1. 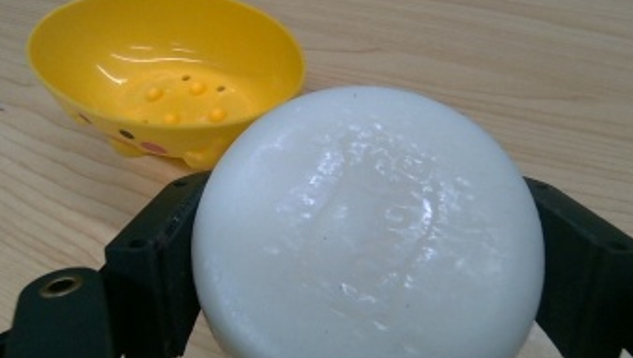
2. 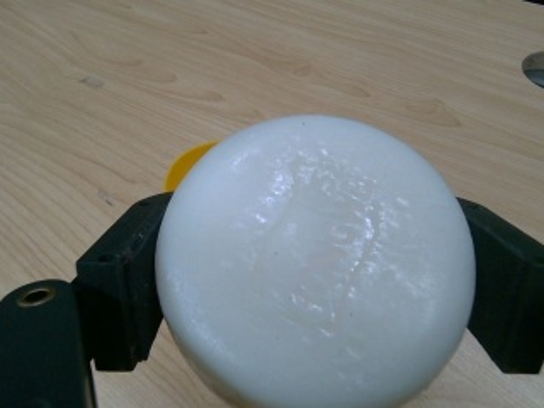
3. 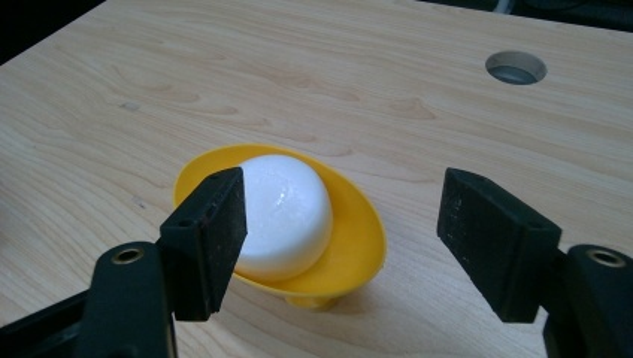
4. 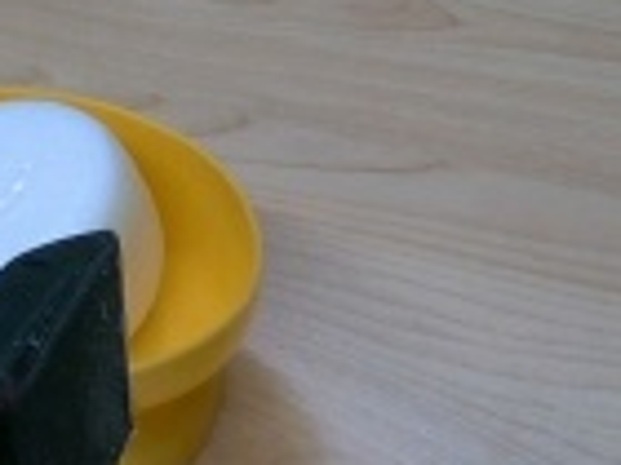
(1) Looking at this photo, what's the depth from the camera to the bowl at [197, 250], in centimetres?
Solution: 21.8 centimetres
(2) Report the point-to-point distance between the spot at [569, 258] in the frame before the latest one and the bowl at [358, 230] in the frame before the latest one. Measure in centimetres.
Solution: 11.0 centimetres
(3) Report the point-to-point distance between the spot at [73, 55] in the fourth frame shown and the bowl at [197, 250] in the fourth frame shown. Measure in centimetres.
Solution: 15.0 centimetres
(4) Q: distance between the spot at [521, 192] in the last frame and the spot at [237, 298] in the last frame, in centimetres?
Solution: 10.9 centimetres
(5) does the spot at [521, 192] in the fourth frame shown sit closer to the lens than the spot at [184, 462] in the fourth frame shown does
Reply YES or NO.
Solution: NO
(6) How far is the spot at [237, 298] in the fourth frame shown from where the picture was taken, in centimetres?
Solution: 18.9 centimetres
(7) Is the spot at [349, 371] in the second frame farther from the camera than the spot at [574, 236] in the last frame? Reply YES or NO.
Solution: NO
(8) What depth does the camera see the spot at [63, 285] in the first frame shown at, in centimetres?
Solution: 6.6 centimetres
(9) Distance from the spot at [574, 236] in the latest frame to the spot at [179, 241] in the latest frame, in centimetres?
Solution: 10.5 centimetres
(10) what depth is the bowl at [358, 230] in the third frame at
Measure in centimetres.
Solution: 17.1 centimetres
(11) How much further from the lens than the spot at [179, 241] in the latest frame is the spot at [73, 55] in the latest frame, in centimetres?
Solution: 11.8 centimetres
